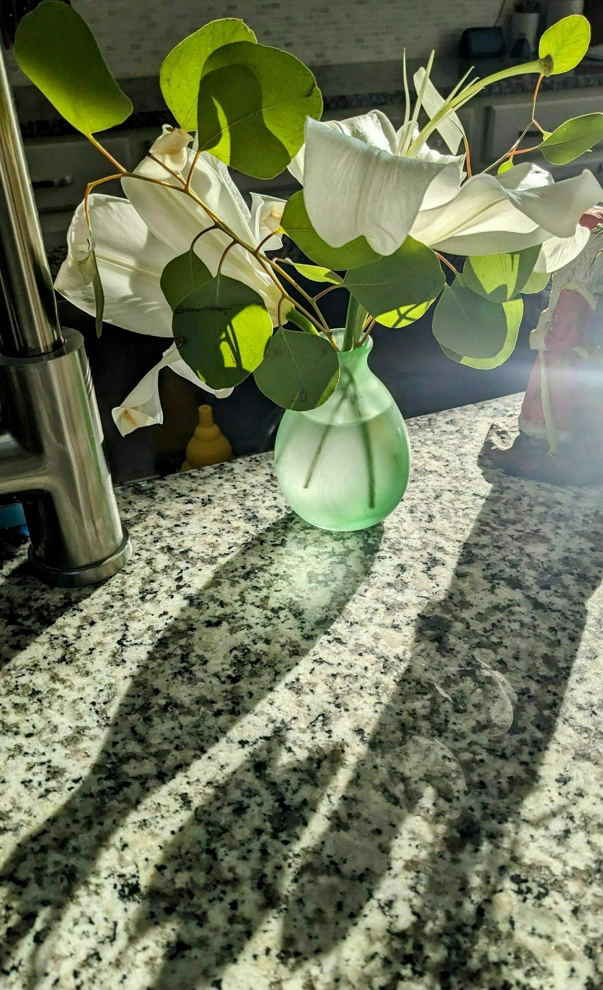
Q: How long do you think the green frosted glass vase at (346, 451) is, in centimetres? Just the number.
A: 11.7
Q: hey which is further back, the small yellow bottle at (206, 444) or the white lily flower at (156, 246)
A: small yellow bottle
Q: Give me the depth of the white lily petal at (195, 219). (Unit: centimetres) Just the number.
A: 59.4
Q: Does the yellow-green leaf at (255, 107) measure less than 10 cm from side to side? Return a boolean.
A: true
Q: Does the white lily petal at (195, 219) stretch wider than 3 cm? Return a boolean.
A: true
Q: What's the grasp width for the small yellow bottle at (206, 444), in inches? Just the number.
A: 1.7
